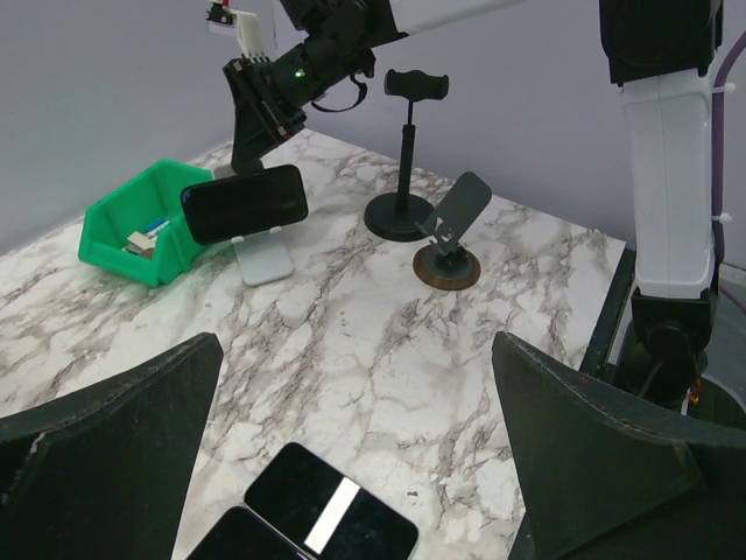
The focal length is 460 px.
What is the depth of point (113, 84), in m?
0.655
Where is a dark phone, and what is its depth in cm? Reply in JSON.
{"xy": [239, 537], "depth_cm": 37.2}
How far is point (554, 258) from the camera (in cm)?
66.7
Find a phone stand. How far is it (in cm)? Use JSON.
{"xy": [394, 215], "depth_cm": 69.6}
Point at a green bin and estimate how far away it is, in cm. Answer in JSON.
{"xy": [148, 198], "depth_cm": 64.8}
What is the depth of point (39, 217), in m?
0.641
